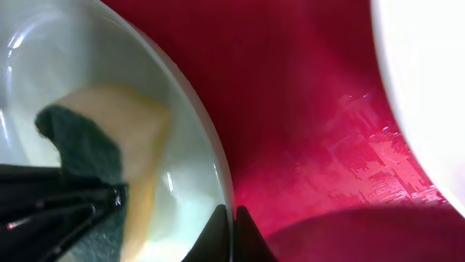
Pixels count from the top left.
With x growing to the right, is centre_x minus the white plate at (x=71, y=46)'s x less than zero?
No
Is the white plate at (x=71, y=46) closer to the image's right edge than to its left edge?
No
Does dragging the sponge at (x=104, y=124) rightward take it away from the middle of the image?
No
